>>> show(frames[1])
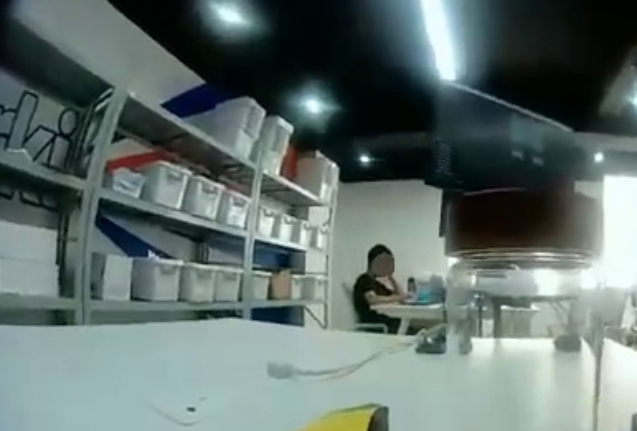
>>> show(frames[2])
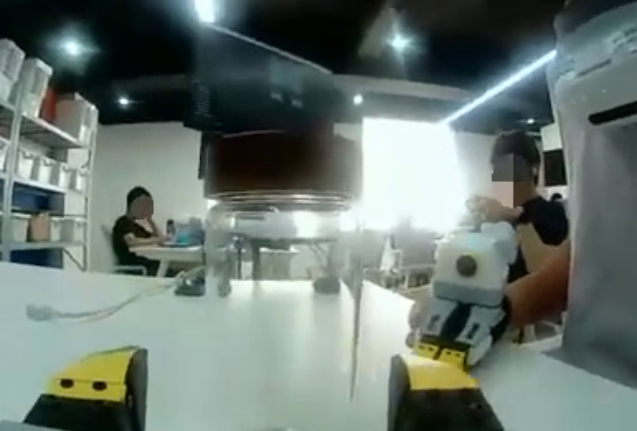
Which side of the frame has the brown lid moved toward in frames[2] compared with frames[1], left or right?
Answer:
left
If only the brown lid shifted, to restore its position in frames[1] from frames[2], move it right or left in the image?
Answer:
right
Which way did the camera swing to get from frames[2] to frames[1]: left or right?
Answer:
left
